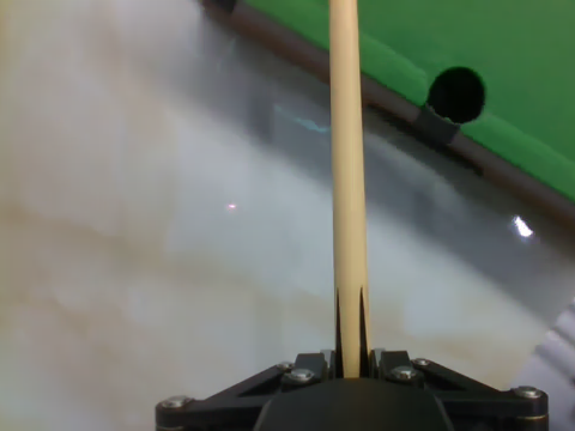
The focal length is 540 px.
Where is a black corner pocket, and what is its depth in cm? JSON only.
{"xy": [458, 90], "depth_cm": 33.7}
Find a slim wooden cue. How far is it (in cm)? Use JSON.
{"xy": [351, 274], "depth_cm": 16.2}
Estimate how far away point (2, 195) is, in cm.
37.9
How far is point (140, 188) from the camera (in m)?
0.382
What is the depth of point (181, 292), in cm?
39.2
